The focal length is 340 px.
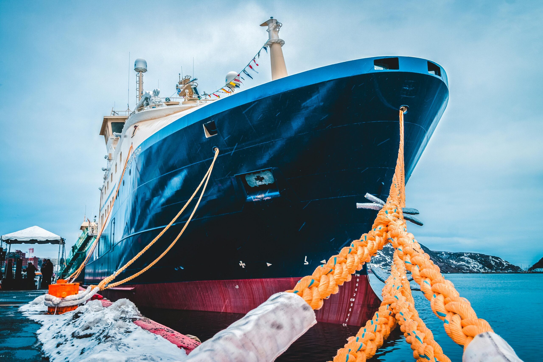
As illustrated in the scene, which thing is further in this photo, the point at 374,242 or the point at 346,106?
the point at 346,106

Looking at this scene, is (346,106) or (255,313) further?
(346,106)

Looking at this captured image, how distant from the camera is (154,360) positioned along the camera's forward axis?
3570 millimetres

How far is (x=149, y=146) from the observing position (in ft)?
30.8

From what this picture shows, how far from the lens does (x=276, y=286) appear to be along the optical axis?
7.55m

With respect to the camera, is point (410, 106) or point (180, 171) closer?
point (410, 106)

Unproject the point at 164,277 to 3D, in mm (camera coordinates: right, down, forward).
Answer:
(-3039, 2733, 9680)

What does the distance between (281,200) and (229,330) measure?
5.80 m

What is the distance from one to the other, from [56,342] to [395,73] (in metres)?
6.97

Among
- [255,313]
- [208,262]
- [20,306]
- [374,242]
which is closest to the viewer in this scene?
[255,313]

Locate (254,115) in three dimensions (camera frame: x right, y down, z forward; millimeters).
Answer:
(-365, -1377, 7227)

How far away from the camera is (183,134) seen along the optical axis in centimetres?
826

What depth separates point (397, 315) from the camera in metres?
2.98

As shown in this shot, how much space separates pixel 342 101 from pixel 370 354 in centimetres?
497

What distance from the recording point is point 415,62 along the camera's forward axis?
6504 mm

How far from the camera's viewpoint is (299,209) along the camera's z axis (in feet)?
23.9

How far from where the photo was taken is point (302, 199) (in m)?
7.22

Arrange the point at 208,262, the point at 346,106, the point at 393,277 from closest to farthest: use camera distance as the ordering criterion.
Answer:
the point at 393,277
the point at 346,106
the point at 208,262

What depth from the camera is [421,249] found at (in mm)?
2092

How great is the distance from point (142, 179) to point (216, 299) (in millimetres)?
4020

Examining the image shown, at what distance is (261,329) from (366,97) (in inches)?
229

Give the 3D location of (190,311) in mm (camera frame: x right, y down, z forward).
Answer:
(-2156, 3476, 9141)

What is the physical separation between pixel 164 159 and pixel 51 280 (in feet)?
105
